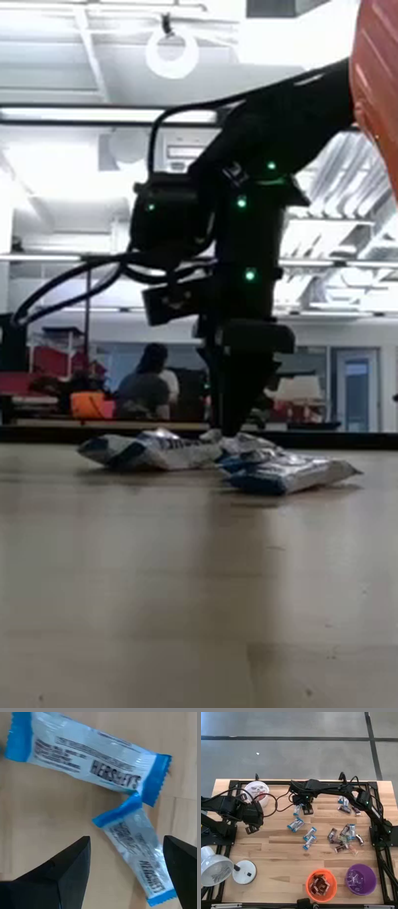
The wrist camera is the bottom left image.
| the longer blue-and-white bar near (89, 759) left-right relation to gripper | left |
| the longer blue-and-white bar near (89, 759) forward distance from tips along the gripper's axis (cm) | 1 |
